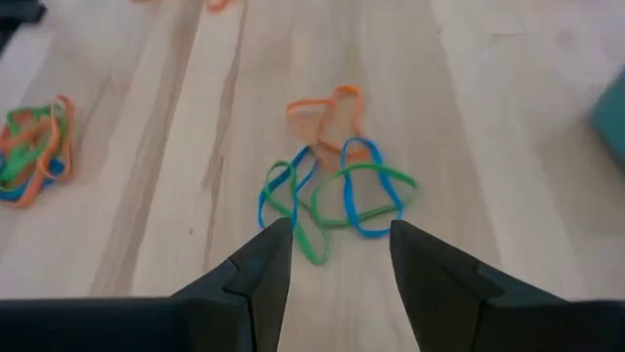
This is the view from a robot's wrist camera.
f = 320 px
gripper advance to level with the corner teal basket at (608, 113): 129 millimeters
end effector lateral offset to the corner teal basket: Right: 199 millimeters
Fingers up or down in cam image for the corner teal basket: Up
